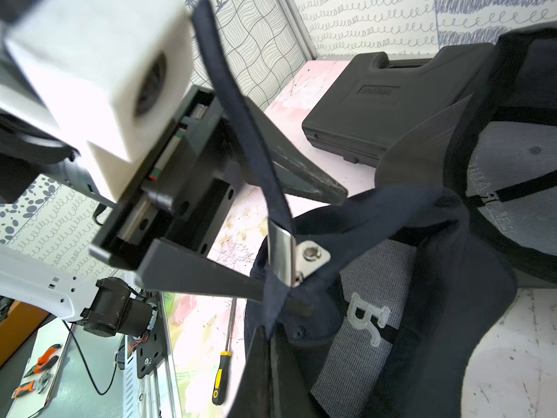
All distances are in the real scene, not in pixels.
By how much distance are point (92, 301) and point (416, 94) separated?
2.003ft

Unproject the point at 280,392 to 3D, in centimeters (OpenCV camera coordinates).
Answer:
(0.0, 4.6, 6.4)

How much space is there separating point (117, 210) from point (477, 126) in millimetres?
330

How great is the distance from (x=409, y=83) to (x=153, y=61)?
40.9 cm

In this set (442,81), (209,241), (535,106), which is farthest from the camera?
(442,81)

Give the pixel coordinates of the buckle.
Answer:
(281, 253)

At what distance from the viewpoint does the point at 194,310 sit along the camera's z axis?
18.11 inches

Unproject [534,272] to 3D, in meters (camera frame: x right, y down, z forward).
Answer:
(0.208, 0.048, 0.204)

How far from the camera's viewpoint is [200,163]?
0.386 feet

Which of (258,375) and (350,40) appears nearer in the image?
(258,375)

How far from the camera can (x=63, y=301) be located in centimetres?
36.4

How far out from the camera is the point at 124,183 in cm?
10.5

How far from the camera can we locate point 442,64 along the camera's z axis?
0.34 m

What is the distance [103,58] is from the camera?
4.2 centimetres

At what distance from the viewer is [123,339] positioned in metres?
0.53

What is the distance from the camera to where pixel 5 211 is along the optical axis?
0.53 metres

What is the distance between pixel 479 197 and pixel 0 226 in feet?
3.11

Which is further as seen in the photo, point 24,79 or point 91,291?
point 91,291
